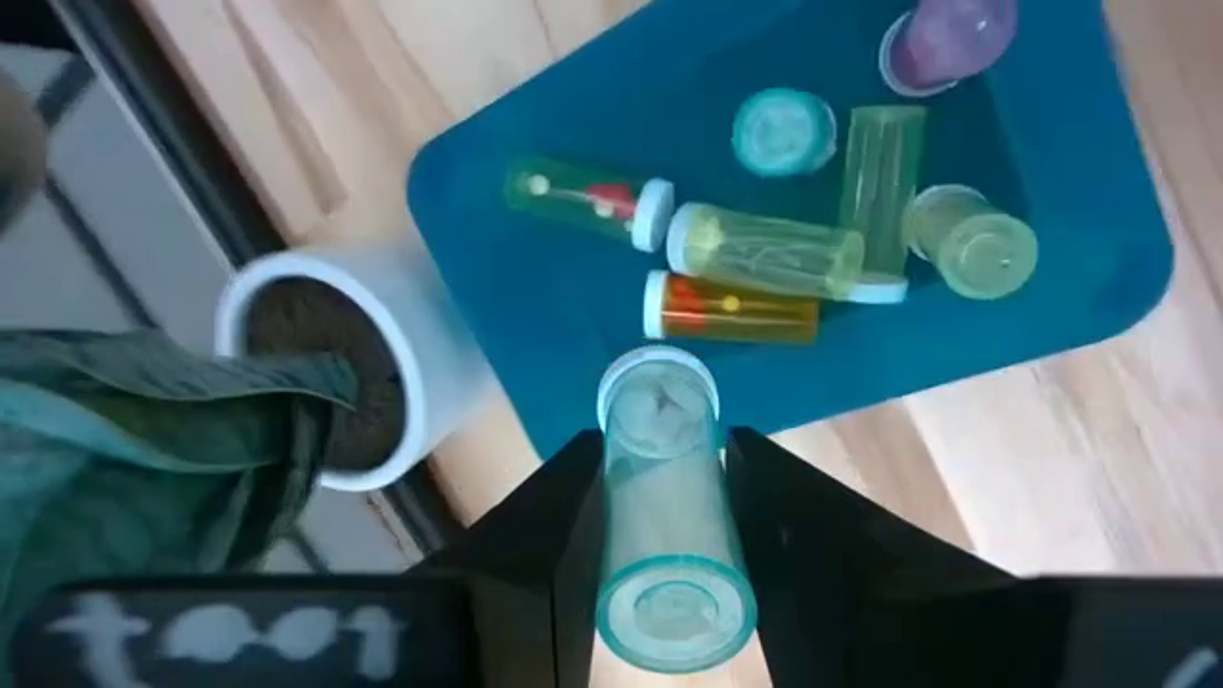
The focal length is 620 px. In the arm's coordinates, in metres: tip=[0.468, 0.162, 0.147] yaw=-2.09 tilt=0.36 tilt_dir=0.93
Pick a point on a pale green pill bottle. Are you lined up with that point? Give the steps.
Pale green pill bottle: at (658, 507)
Spot straight below the gripper: (673, 458)
Gap right in the image ≈ 0.004 m
Gap up in the image ≈ 0.005 m (measured in the arm's xy plane; from this camera angle, the point appears below the landing spot)
Image right, in the arm's axes = (cos(yaw), sin(yaw)) = (cos(-2.09), sin(-2.09)) = (-0.496, -0.868)
Image up, in the arm's axes = (-sin(yaw), cos(yaw)) = (0.868, -0.496)
Move = gap right × image right + gap up × image up = 0.004 × (-0.496, -0.868) + 0.005 × (0.868, -0.496) = (0.002, -0.006) m
New position = tip + move = (0.468, 0.162) + (0.002, -0.006) = (0.470, 0.156) m
Distance to move = √(0.002² + (-0.006)²) = 0.006 m
Lined up (within 0.02 m)? 0.006 < 0.02, so yes
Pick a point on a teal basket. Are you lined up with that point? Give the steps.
Teal basket: at (1071, 287)
Spot straight below the gripper: (673, 458)
Gap right in the image ≈ 0.082 m
Gap up in the image ≈ 0.018 m
Image right, in the arm's axes = (cos(yaw), sin(yaw)) = (cos(-2.09), sin(-2.09)) = (-0.496, -0.868)
Image up, in the arm's axes = (-sin(yaw), cos(yaw)) = (0.868, -0.496)
Move = gap right × image right + gap up × image up = 0.082 × (-0.496, -0.868) + 0.018 × (0.868, -0.496) = (-0.025, -0.080) m
New position = tip + move = (0.468, 0.162) + (-0.025, -0.080) = (0.443, 0.082) m
Distance to move = √((-0.025)² + (-0.080)²) = 0.084 m
Lined up (within 0.02 m)? 0.084 ≥ 0.02, so no
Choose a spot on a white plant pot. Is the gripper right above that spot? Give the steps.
White plant pot: at (444, 348)
Spot straight below the gripper: (673, 458)
Gap right in the image ≈ -0.111 m
Gap up in the image ≈ -0.016 m (measured in the arm's xy plane; from this camera angle, the point appears above the landing spot)
Image right, in the arm's axes = (cos(yaw), sin(yaw)) = (cos(-2.09), sin(-2.09)) = (-0.496, -0.868)
Image up, in the arm's axes = (-sin(yaw), cos(yaw)) = (0.868, -0.496)
Move = gap right × image right + gap up × image up = -0.111 × (-0.496, -0.868) + (-0.016) × (0.868, -0.496) = (0.041, 0.104) m
New position = tip + move = (0.468, 0.162) + (0.041, 0.104) = (0.509, 0.266) m
Distance to move = √(0.041² + 0.104²) = 0.112 m
Lined up (within 0.02 m)? 0.112 ≥ 0.02, so no
